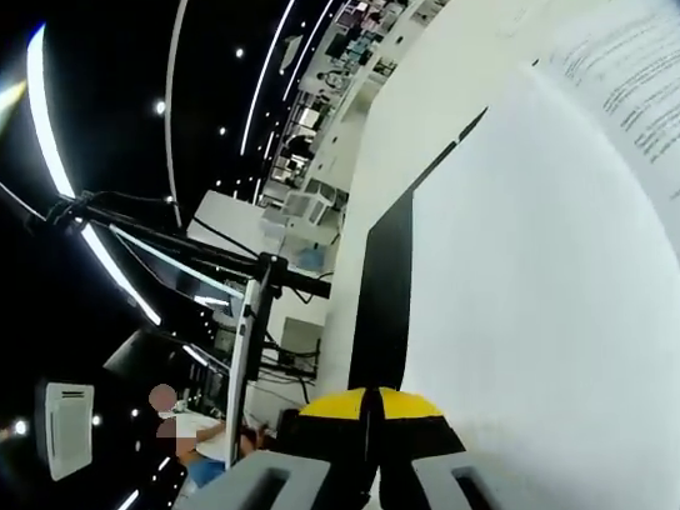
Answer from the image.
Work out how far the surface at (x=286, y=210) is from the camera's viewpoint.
~323.6cm.
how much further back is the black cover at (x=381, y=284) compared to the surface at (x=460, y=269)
~11.9cm.
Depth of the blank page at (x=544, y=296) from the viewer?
~9.4cm.
